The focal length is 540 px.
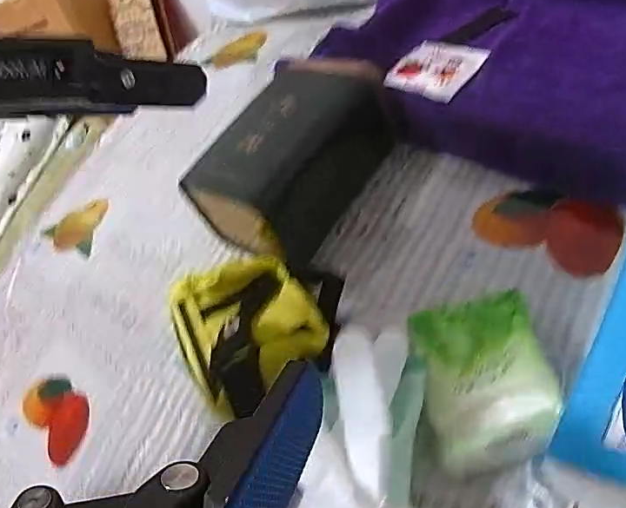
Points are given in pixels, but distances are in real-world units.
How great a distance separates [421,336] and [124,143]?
1.309 feet

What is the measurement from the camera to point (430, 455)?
0.715ft

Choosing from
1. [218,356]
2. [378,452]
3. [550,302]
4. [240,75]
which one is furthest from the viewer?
[240,75]

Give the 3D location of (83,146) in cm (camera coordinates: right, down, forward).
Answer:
(-52.0, -22.2, 109.5)

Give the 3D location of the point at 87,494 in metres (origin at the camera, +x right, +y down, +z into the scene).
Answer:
(-0.147, 0.141, 0.283)

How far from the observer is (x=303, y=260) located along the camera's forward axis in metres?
0.311

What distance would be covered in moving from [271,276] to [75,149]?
999 millimetres

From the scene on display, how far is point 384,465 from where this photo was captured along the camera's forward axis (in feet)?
0.592

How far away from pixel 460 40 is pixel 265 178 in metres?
0.219

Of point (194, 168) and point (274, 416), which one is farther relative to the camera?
point (194, 168)

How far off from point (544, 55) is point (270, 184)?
0.228 m

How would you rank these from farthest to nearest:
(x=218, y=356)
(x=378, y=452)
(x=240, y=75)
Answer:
(x=240, y=75), (x=218, y=356), (x=378, y=452)

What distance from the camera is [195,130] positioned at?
469 millimetres

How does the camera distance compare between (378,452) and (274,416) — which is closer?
(274,416)

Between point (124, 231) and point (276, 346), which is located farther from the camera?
point (124, 231)

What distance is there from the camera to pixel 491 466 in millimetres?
197

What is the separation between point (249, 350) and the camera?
0.251 metres

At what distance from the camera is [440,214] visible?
301 millimetres

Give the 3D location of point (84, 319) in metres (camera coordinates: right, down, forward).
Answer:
(-0.174, 0.048, 0.375)

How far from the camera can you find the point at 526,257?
26.1 centimetres

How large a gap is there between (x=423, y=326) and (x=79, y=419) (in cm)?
23.8

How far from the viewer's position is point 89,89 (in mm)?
152

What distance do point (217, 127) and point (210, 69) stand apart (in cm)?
11.5
